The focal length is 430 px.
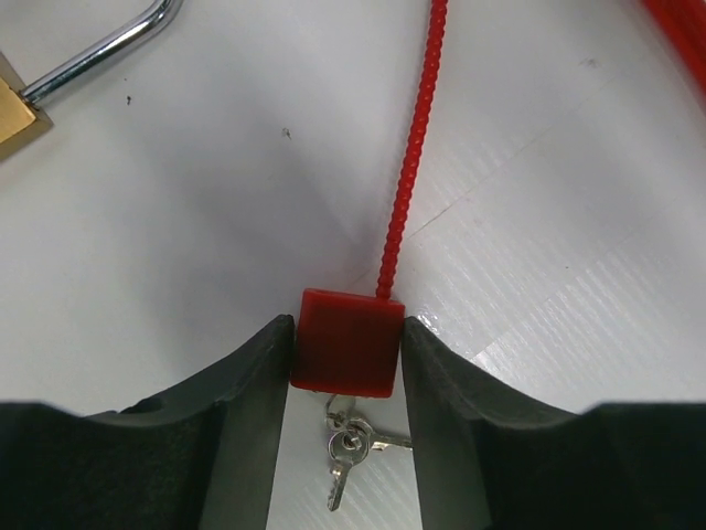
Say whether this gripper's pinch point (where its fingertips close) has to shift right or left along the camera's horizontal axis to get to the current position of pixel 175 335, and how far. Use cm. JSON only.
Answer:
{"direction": "left", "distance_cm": 5.9}

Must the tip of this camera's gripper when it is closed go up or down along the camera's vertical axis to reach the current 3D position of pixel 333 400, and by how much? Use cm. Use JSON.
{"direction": "down", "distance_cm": 2.6}

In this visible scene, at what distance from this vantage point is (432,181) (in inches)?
5.84

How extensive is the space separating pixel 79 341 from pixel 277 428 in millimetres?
82

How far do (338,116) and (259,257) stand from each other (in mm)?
56

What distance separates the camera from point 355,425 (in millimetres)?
150

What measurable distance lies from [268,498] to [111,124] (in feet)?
0.428

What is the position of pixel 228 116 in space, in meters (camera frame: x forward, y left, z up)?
(0.146, 0.044, 0.053)

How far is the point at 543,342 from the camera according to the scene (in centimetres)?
15.2

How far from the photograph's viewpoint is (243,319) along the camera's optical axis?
0.150 metres

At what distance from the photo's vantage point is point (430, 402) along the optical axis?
0.314ft

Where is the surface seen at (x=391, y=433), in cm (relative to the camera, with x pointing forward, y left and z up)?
(15.3, -1.3, -5.8)

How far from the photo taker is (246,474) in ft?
0.288

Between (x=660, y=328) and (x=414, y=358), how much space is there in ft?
0.325

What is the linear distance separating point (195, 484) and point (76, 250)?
12.1cm

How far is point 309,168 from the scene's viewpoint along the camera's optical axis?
0.484 ft

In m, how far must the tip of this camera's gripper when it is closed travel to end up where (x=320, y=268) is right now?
0.021

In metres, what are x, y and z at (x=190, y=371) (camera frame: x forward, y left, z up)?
(0.150, 0.058, -0.035)

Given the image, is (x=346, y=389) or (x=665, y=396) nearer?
(x=346, y=389)

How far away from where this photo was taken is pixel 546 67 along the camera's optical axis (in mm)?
147

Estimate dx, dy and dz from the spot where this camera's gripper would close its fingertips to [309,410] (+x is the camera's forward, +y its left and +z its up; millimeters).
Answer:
(2, 13, -31)

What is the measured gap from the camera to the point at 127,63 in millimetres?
145

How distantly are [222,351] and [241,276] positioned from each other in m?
0.027
